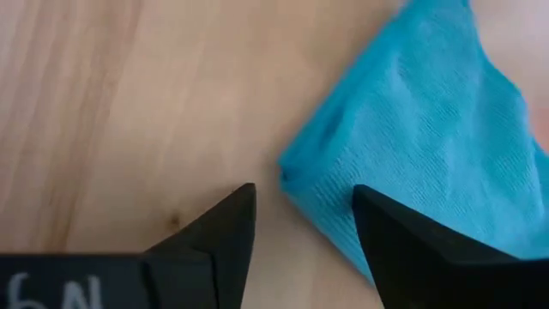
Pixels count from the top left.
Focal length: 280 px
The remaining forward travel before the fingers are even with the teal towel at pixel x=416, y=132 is 3.8 centimeters.
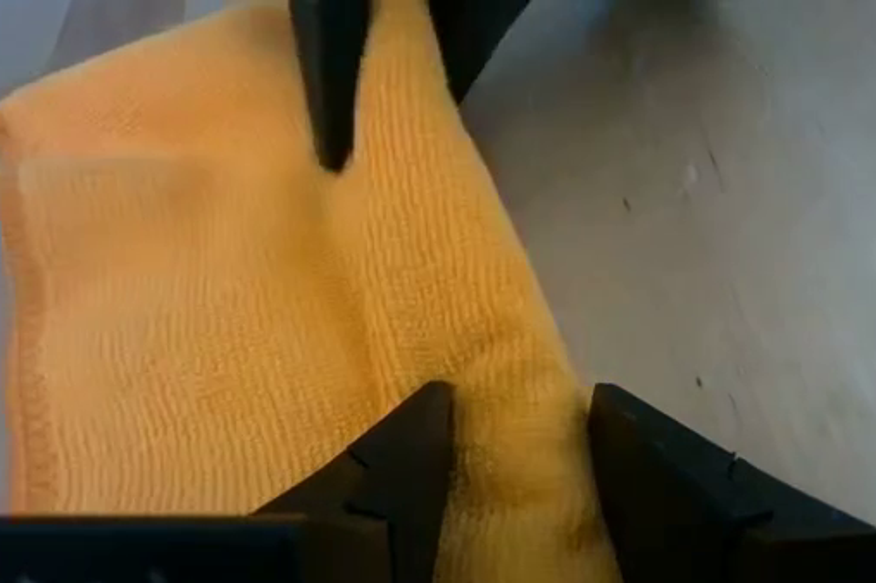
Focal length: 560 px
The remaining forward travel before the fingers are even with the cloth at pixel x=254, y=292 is 2.0 centimeters.
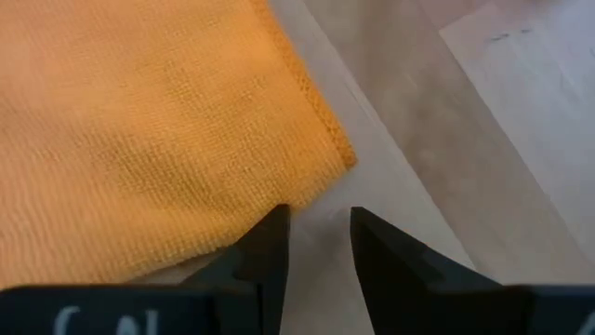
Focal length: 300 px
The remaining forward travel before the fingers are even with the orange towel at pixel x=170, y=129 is 0.8 centimeters.
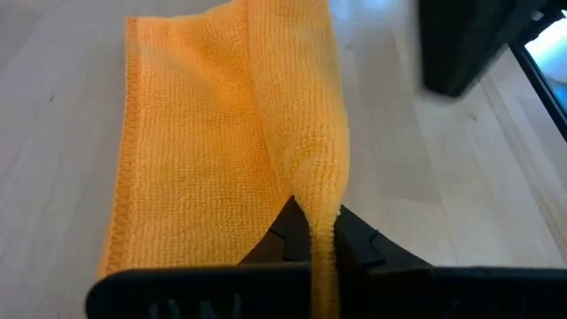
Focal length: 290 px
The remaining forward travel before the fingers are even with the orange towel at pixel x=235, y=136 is 3.5 centimeters.
